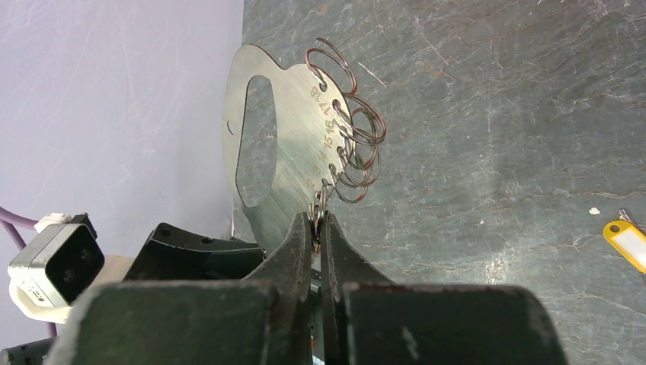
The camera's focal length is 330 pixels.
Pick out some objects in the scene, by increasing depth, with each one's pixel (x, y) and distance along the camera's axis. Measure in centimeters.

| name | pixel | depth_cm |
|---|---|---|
| yellow key tag | [624, 236] | 27.4 |
| brown wire ring | [368, 179] | 45.9 |

